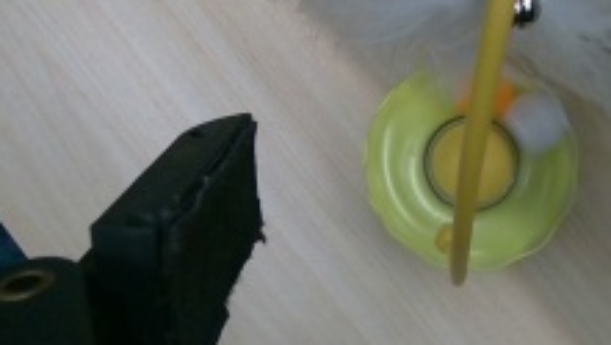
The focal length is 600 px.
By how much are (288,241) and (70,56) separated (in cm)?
14.3

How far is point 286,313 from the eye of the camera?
30.1 centimetres

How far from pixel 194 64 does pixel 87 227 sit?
0.096 metres

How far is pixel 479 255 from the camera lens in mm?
235

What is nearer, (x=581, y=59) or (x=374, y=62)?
(x=581, y=59)

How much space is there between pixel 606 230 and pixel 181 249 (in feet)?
0.830

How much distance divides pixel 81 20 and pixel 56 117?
50mm

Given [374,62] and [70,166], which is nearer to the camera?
[374,62]

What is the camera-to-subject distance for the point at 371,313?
0.294 meters

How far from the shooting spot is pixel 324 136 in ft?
0.963

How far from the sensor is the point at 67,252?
0.319 meters

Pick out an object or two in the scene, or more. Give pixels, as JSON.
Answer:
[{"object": "yellow-green ring toy", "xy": [474, 189]}, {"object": "yellow stalk", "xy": [493, 45]}]

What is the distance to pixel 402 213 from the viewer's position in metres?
0.238

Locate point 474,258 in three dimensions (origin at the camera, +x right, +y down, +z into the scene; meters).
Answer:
(0.067, 0.034, 0.236)

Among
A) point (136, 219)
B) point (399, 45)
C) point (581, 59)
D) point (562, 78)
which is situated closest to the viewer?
point (136, 219)

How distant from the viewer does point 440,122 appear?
231 millimetres

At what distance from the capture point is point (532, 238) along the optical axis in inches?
9.09

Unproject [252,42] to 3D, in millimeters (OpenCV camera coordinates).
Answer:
(-25, -64, 298)
